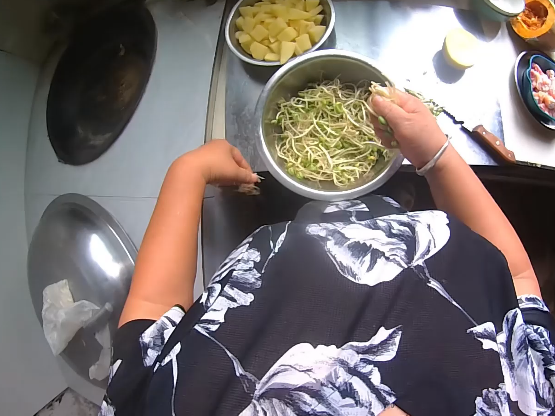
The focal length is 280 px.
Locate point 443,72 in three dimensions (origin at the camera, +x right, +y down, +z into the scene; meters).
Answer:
(0.331, -0.286, 0.463)

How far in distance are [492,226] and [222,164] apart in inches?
13.92

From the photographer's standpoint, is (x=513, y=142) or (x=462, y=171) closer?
(x=462, y=171)

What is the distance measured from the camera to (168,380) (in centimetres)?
16.1

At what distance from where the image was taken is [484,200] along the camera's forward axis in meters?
0.270

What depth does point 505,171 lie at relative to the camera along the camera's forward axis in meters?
1.060

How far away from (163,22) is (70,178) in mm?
456

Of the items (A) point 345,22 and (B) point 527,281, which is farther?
(A) point 345,22

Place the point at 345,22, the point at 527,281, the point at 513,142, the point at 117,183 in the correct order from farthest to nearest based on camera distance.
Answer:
the point at 345,22 > the point at 117,183 > the point at 513,142 > the point at 527,281

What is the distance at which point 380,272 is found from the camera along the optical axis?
0.692 ft

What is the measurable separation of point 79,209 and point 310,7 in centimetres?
69.3

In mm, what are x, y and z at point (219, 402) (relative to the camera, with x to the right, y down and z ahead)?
(-41, 120, 144)

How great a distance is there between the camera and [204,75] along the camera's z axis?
0.534 m

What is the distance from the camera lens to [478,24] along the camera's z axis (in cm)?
41.5

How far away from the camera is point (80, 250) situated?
0.526 m

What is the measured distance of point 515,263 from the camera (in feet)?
0.799

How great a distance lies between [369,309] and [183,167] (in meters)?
0.276

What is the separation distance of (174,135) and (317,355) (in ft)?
1.683

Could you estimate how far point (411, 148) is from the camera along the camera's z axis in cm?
29.4

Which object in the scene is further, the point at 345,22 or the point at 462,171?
the point at 345,22

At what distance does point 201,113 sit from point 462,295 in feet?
1.764

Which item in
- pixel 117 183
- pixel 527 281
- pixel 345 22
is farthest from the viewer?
pixel 345 22

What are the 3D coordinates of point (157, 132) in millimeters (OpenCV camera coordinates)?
(-262, -160, 555)
